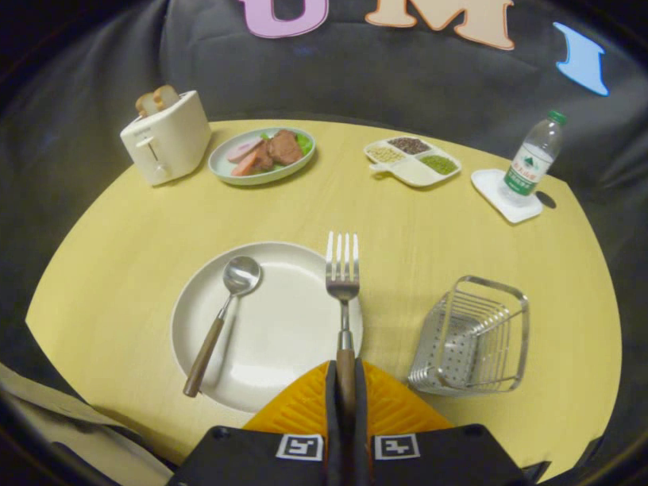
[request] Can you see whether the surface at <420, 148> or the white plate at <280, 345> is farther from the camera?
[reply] the surface at <420, 148>
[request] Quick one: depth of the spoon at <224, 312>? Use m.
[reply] about 0.266 meters
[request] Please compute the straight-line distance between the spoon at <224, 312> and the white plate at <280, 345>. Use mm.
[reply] about 75 millimeters
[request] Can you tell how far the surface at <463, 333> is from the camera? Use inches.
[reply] about 9.8 inches
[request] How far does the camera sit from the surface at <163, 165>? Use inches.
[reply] about 17.3 inches
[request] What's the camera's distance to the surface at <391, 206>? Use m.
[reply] about 0.391 meters
